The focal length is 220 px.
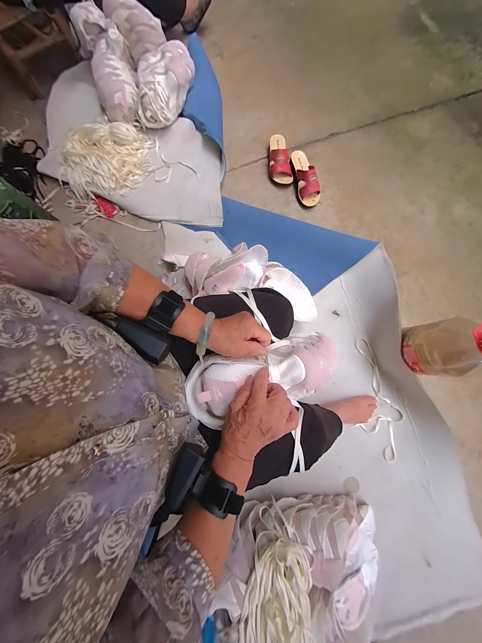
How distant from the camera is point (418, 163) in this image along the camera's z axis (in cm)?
90.2

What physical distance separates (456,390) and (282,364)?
780mm

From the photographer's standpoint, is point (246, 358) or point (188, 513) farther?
point (246, 358)

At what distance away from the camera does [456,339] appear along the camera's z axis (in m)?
0.529

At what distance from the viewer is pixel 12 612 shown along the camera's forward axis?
0.434ft

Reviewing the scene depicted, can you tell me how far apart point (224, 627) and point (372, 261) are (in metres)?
1.107

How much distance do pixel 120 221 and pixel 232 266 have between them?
61.5 cm

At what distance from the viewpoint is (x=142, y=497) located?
21.0 cm

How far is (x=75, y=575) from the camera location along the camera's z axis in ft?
0.533

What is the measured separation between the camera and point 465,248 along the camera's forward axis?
0.841 meters

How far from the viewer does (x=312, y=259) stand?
82.1cm

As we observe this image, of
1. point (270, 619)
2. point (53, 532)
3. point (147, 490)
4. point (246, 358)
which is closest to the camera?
point (53, 532)

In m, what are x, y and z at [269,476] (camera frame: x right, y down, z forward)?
(0.049, 0.269, 0.386)

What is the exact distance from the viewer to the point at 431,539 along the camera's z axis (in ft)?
2.229

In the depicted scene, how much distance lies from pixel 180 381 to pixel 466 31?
6.427 feet

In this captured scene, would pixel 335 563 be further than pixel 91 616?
Yes

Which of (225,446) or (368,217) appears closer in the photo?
(225,446)

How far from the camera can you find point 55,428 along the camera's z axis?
0.556 ft

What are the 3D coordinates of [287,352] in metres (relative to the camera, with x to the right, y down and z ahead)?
(0.083, 0.056, 0.398)

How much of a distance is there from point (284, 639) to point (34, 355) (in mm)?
792

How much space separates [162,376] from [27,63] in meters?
1.498

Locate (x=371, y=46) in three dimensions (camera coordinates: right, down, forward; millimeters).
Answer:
(615, -1289, 1044)

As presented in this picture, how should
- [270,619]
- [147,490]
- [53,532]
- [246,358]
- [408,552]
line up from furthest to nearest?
[408,552], [270,619], [246,358], [147,490], [53,532]
